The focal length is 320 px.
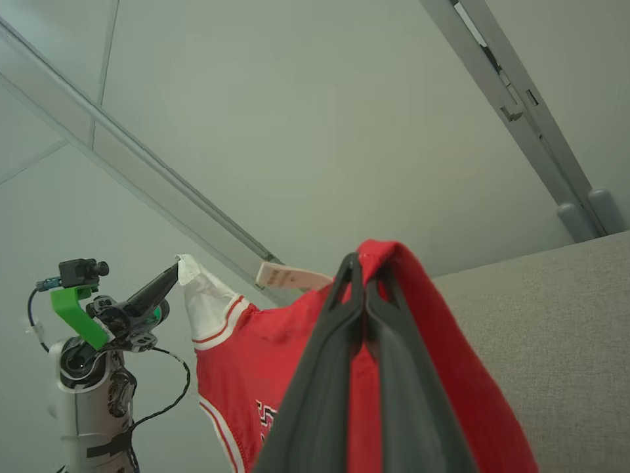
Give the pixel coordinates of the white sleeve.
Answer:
[202, 301]

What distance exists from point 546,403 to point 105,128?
1.25 m

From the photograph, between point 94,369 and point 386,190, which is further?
point 386,190

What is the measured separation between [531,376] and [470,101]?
0.43 meters

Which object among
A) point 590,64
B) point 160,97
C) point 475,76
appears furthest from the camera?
point 160,97

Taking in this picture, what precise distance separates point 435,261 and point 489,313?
44.0 cm

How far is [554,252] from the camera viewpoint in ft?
1.32

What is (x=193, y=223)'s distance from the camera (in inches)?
47.11

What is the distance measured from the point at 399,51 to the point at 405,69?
0.104ft

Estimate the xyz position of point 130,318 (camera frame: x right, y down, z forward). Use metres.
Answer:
(-0.226, 0.102, 0.425)

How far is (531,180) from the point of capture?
1.825 feet

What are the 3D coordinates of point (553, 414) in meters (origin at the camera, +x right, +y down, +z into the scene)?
(0.222, 0.167, 0.271)

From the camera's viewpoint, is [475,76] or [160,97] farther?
[160,97]

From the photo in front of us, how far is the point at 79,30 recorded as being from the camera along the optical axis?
0.83 meters

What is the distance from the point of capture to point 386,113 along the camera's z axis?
2.016ft

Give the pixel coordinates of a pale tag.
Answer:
[288, 278]

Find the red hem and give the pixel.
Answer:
[387, 253]

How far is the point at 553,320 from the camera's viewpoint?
33.3cm

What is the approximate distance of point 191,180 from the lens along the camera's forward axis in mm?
1093

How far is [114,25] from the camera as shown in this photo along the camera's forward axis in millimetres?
769
